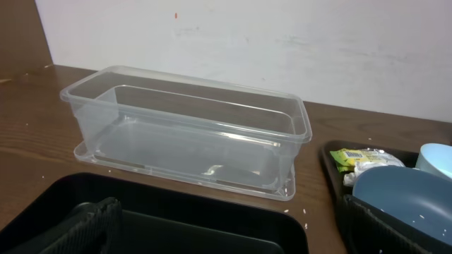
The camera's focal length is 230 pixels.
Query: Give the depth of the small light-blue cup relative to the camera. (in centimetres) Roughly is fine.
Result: The camera is 35 centimeters from the small light-blue cup.
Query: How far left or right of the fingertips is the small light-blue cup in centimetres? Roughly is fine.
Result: Estimate: 32 centimeters to the right.
